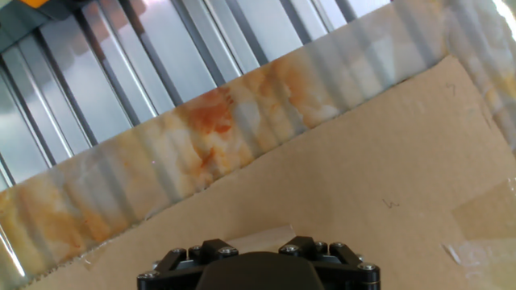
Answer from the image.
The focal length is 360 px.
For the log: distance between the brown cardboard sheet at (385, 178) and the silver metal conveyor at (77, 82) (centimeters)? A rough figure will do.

27

